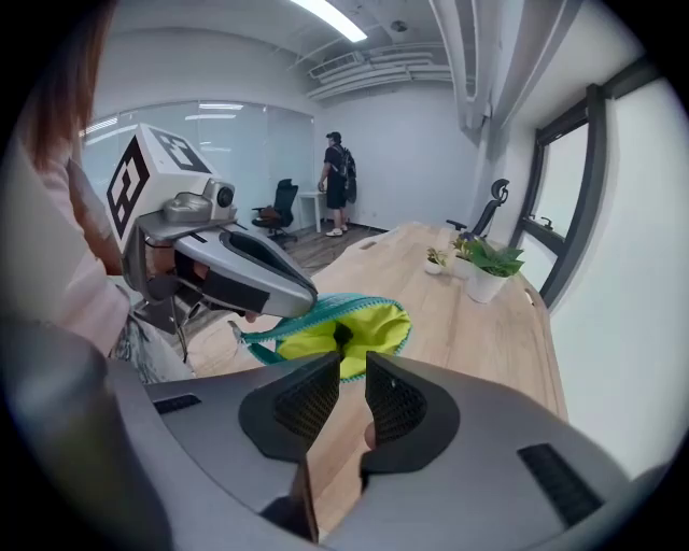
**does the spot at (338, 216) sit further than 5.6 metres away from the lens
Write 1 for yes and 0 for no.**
0

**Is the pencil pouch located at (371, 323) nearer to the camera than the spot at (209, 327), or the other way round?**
pencil pouch located at (371, 323)

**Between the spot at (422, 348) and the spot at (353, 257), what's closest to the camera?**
spot at (422, 348)

